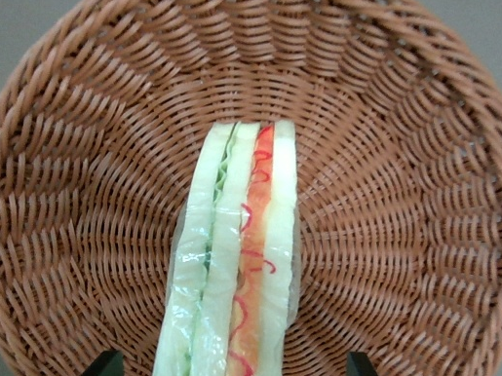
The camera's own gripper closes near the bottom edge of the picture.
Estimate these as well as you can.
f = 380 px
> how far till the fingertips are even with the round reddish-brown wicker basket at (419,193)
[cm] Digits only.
8.0
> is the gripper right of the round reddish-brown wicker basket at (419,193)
no
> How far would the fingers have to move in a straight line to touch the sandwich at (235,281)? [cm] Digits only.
3.7
